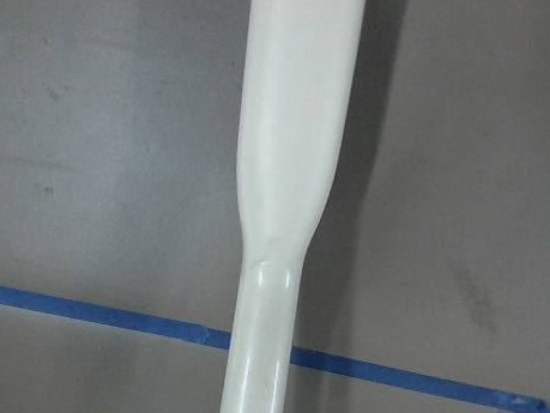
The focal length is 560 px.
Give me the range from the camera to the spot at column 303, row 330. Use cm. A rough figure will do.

26 cm

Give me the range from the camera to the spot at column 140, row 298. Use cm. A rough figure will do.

26 cm

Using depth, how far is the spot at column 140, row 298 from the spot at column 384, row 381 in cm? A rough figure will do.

12 cm

